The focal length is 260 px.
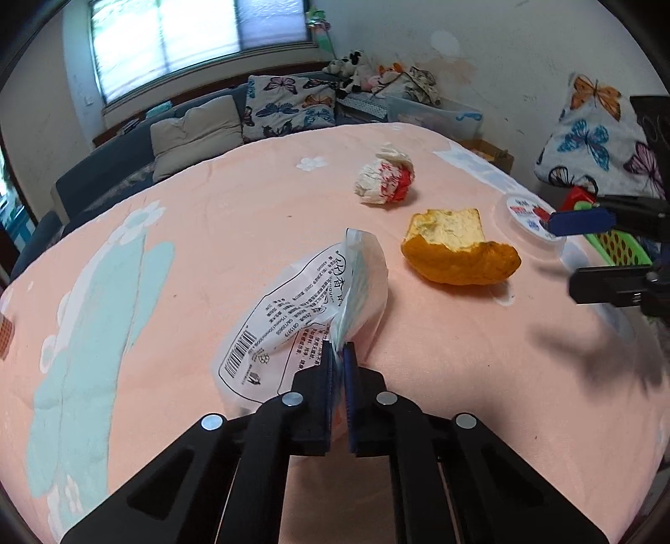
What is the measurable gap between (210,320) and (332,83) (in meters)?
1.85

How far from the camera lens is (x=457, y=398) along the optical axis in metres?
0.12

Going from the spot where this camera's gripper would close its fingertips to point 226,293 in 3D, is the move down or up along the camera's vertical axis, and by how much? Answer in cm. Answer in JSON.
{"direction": "up", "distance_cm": 2.8}

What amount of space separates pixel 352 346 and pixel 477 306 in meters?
0.11

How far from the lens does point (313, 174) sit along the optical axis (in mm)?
295

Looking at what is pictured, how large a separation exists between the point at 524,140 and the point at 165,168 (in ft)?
6.04

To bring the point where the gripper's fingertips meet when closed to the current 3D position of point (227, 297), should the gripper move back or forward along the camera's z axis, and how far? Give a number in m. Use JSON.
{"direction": "forward", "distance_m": 0.051}

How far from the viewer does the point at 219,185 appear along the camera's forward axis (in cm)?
29.9

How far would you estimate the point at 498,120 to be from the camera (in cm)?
80.9

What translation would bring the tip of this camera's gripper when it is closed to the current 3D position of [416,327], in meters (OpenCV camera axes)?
(0.053, -0.007, 0.027)

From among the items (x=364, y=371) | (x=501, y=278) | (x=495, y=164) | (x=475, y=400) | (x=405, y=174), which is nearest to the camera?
(x=364, y=371)

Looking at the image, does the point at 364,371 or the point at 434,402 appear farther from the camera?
the point at 434,402

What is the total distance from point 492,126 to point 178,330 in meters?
1.34

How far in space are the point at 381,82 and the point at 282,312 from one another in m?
1.65

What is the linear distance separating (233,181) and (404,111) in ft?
3.43

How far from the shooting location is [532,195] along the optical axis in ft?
0.90

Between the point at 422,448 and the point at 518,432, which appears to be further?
the point at 518,432

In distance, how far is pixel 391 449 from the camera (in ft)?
0.20

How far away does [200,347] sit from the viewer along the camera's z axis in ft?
0.51

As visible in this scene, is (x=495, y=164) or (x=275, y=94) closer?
(x=495, y=164)

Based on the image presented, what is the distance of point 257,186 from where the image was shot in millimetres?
285

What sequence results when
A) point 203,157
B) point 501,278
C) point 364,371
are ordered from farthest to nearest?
point 203,157, point 501,278, point 364,371

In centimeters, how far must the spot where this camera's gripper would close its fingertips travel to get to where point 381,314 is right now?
3.6

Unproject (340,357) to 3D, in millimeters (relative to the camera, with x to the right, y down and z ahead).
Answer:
(3, 33, 112)

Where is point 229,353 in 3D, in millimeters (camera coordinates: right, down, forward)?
(-56, 37, 126)

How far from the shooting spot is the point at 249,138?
133.3 cm

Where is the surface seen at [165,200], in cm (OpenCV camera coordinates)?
(-24.1, -12.0, 29.6)
